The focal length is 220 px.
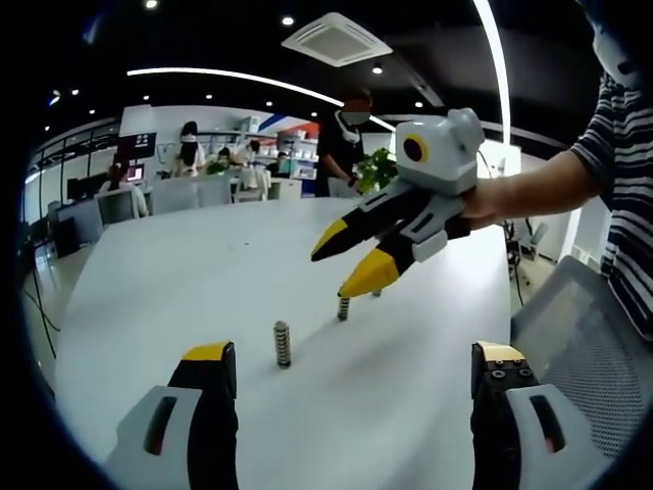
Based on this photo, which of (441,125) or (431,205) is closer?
(441,125)

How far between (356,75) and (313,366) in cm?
420.1

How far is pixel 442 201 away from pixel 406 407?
0.203m

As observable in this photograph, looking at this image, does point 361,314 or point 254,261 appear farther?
point 254,261

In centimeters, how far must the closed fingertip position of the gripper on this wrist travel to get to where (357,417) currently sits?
10.3

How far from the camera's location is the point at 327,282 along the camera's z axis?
395 millimetres

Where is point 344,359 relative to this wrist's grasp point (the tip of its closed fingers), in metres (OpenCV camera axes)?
(-0.004, 0.066, 0.112)

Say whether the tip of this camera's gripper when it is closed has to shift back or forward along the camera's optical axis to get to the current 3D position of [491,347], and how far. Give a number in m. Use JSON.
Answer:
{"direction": "back", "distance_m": 0.032}

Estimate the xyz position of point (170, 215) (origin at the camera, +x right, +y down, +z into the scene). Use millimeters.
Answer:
(-792, -165, 736)

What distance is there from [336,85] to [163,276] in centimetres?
444.6

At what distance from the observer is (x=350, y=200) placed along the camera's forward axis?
1.407 m

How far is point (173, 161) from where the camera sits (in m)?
1.591

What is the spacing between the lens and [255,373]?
0.188 m

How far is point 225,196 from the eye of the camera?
1.086 m

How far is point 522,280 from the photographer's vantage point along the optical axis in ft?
7.315

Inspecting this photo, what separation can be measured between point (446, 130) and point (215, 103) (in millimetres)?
5322

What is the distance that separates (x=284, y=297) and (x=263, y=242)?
0.904 feet

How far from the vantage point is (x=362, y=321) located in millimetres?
301

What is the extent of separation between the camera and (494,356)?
7.5 centimetres

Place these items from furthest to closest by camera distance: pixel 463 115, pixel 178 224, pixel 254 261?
pixel 178 224 > pixel 254 261 > pixel 463 115

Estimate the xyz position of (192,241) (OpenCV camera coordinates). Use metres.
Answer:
(-0.430, -0.030, 0.497)

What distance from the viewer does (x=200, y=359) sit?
0.075 metres

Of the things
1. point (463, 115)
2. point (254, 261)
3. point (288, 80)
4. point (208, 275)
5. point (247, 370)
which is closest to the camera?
point (463, 115)

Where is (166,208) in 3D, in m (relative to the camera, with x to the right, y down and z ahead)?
(-0.948, -0.231, 0.841)

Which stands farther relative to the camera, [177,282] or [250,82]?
[250,82]

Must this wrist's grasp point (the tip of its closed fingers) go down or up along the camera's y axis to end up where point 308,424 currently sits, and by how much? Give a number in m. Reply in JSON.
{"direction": "down", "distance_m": 0.093}

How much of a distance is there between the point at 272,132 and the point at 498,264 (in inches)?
212.69
